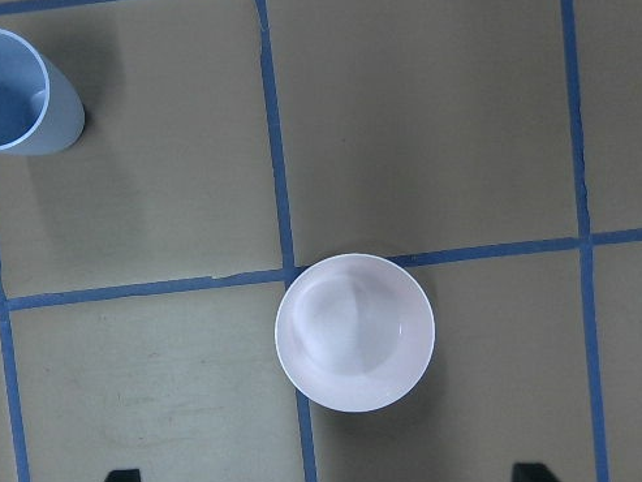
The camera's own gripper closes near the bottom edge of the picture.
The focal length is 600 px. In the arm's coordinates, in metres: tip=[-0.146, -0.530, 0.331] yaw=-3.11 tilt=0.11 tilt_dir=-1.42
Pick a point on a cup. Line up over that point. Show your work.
Cup: at (1, 98)
Where the gripper would land: (300, 330)
Offset right in the picture ≈ -0.224 m
Offset up in the picture ≈ 0.186 m
Picture right, in the arm's axes = (cos(yaw), sin(yaw)) = (cos(-3.11), sin(-3.11)) = (-1.000, -0.032)
Picture up, in the arm's axes = (-sin(yaw), cos(yaw)) = (0.032, -1.000)
Move = offset right * picture right + offset up * picture up = -0.224 * (-1.000, -0.032) + 0.186 * (0.032, -1.000) = (0.230, -0.179) m
New position = tip + move = (-0.146, -0.530) + (0.230, -0.179) = (0.084, -0.709) m
Distance to move = sqrt(0.230^2 + (-0.179)^2) = 0.291 m
Lined up already (within 0.02 m)? 0.291 >= 0.02, so no
